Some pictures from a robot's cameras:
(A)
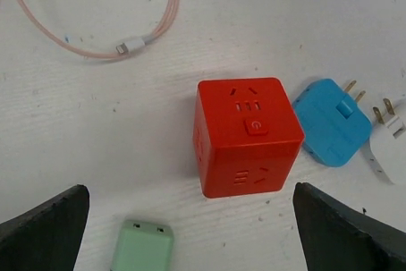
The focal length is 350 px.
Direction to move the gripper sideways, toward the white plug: right.
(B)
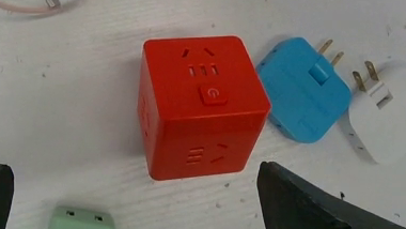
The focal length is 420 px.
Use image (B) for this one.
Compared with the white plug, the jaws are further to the left in the image.
